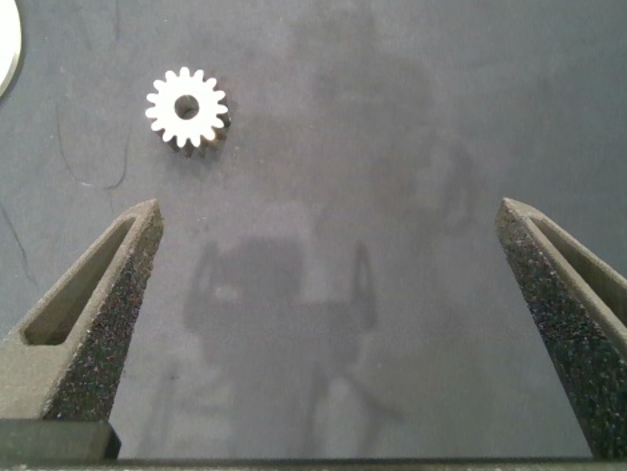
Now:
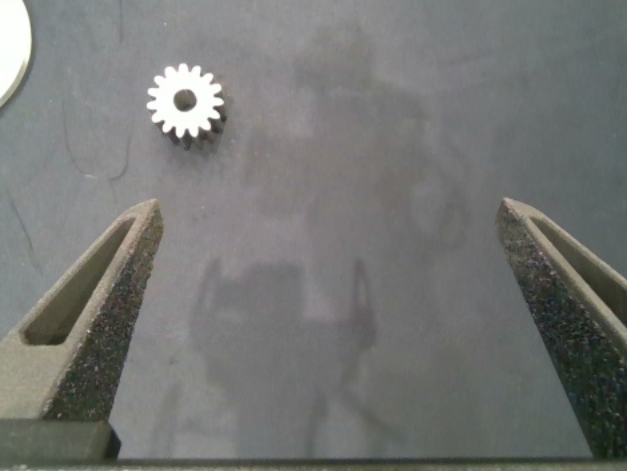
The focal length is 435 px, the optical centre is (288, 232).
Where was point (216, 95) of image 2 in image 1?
[220, 102]
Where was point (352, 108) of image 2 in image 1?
[363, 114]
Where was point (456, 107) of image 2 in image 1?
[473, 114]
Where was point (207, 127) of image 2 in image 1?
[210, 136]
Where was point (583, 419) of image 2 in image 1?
on the gripper
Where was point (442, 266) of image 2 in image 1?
[453, 281]
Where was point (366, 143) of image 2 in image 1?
[377, 152]
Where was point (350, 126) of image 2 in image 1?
[360, 133]
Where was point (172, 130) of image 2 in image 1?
[173, 139]
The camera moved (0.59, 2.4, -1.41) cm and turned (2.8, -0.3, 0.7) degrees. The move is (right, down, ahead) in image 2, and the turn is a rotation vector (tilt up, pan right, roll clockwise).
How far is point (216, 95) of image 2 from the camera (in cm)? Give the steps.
Match in image 1: (220, 102)
Lens distortion: small
Without the rotation = (220, 102) rotated by (-2.8, 0.3, -0.7) degrees = (222, 126)
Parallax in y = 126 - 95 = 31 px
Pixels from centre = 126 - 232 = -106 px
Depth = (focal length × move down - pixels from centre × move ahead) / parallax = (435 × 2.4 - (-106) × (-1.41)) / 31 = (1044 - 149.46) / 31 = 894.54 / 31 = 28.9 cm
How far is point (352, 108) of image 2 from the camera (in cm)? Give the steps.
Match in image 1: (363, 114)
Lens distortion: small
Without the rotation = (363, 114) rotated by (-2.8, 0.3, -0.7) degrees = (363, 136)
Parallax in y = 136 - 108 = 28 px
Pixels from centre = 136 - 232 = -96 px
Depth = (focal length × move down - pixels from centre × move ahead) / parallax = (435 × 2.4 - (-96) × (-1.41)) / 28 = (1044 - 135.36) / 28 = 908.64 / 28 = 32.5 cm
